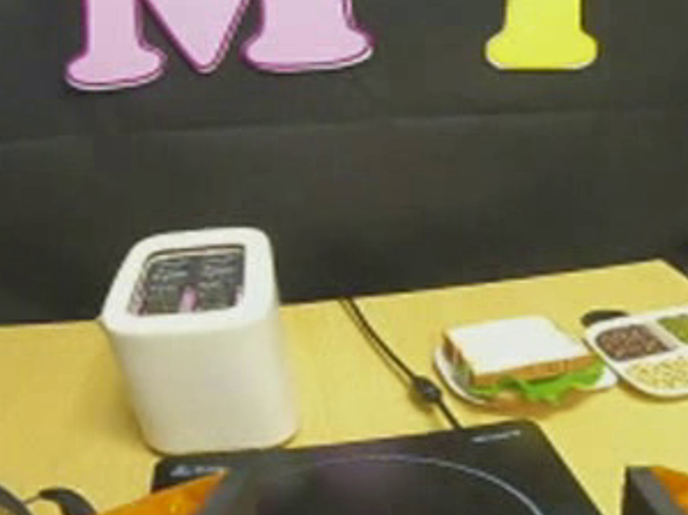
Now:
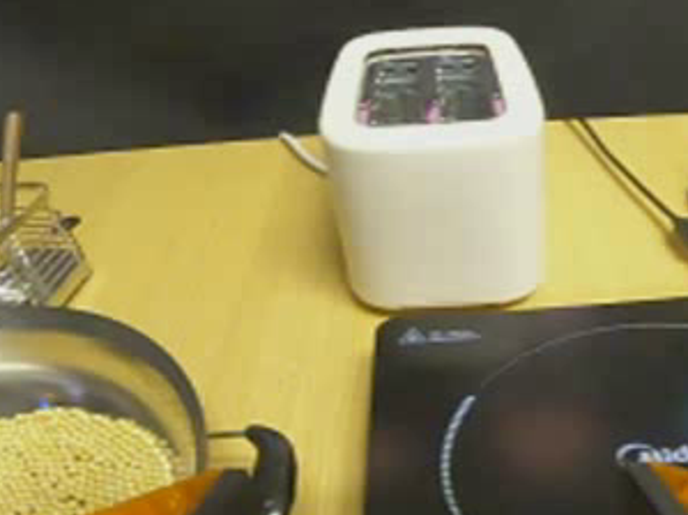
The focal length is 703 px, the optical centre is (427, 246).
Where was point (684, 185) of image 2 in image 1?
[429, 347]
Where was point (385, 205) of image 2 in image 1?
[160, 376]
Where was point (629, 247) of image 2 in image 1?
[374, 399]
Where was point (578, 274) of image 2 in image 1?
[330, 422]
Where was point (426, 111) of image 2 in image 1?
[185, 303]
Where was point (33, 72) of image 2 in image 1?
out of view
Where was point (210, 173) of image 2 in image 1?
[35, 352]
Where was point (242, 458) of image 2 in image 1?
out of view
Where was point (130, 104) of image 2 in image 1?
out of view
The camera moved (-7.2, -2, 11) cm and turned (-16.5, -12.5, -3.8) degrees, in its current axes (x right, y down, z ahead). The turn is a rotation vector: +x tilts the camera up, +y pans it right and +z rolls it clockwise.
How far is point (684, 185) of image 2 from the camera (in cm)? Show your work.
In image 1: (429, 347)
Lens distortion: too large to triangulate
Depth ≈ 57.9 cm
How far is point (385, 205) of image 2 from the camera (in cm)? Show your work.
In image 1: (160, 376)
Lens distortion: too large to triangulate
Depth ≈ 39.4 cm
